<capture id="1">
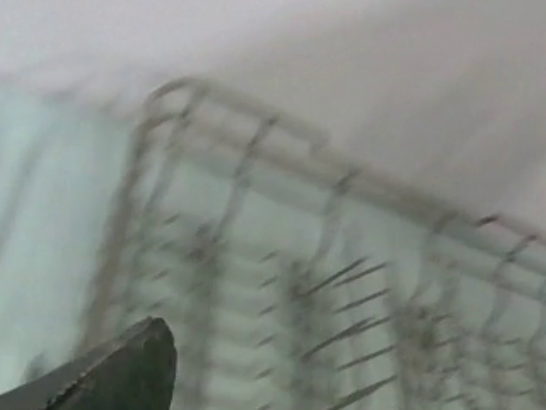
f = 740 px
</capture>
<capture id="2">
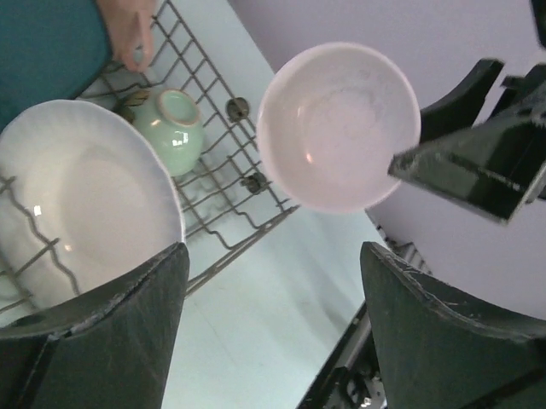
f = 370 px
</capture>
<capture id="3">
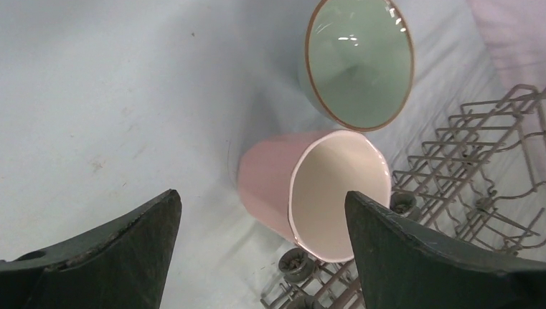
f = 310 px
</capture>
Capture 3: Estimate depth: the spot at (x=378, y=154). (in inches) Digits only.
7.9
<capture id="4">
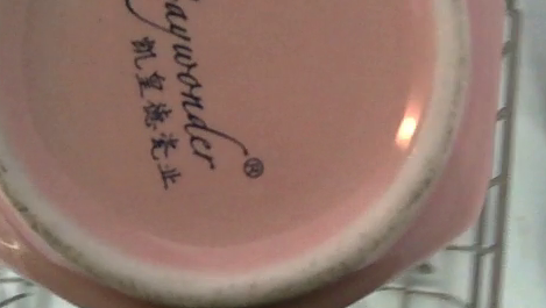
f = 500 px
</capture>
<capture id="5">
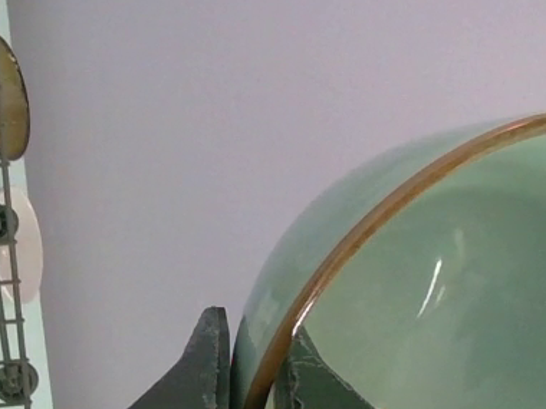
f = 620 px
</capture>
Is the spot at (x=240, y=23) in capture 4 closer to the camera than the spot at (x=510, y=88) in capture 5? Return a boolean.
true
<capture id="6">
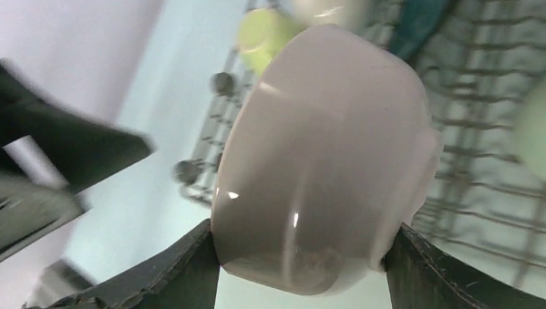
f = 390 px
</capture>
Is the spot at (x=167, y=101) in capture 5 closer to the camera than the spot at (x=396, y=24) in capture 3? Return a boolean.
false
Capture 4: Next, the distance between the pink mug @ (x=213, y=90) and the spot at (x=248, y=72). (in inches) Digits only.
0.2
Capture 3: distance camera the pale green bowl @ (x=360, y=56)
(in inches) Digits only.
12.1
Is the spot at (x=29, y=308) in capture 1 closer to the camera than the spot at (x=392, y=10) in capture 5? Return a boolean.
true
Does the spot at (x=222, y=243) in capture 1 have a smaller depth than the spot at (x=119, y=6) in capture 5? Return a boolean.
true
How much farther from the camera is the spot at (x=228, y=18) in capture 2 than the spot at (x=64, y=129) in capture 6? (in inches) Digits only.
17.4
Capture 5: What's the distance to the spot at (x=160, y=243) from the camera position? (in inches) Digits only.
32.3
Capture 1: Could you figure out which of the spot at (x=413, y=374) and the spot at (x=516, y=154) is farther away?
spot at (x=516, y=154)
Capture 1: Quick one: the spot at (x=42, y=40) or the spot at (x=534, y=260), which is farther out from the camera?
spot at (x=534, y=260)
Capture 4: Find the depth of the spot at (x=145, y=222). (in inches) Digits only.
2.4
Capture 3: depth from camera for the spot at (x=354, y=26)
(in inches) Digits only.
11.2
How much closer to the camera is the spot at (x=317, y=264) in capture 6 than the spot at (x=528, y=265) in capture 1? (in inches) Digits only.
26.2
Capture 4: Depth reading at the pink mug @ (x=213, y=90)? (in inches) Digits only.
2.5
